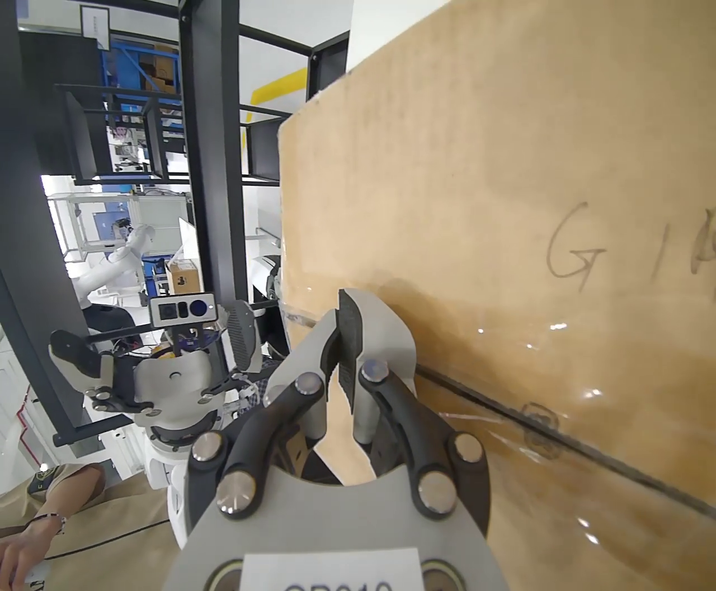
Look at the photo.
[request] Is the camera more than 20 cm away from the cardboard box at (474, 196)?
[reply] No.
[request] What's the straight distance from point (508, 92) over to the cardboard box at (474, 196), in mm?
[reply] 28 mm.
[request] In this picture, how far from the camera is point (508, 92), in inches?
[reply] 2.7 in.
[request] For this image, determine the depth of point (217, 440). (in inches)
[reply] 2.7 in.
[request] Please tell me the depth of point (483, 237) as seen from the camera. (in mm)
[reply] 82 mm.
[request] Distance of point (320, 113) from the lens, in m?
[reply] 0.129 m.
